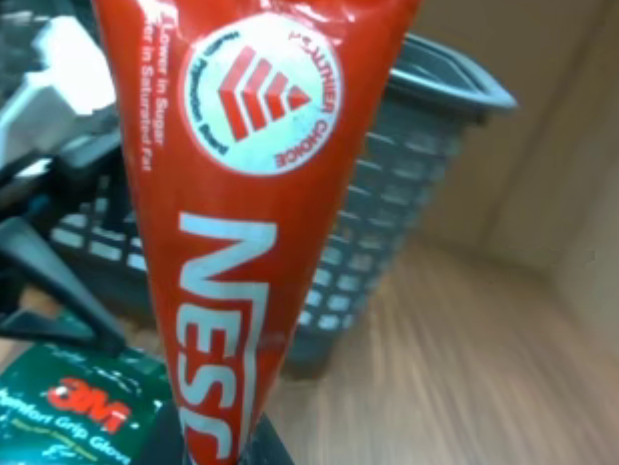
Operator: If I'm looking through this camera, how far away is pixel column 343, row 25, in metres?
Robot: 0.066 metres
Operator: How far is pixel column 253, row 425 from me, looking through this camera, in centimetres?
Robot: 7.7 centimetres
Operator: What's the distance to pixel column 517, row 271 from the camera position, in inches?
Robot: 38.3 inches
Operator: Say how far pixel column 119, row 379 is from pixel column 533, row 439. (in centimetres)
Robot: 38.0 centimetres
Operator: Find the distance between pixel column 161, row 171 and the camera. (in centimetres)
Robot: 6.5 centimetres
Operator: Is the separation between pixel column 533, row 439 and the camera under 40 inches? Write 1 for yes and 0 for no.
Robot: 1
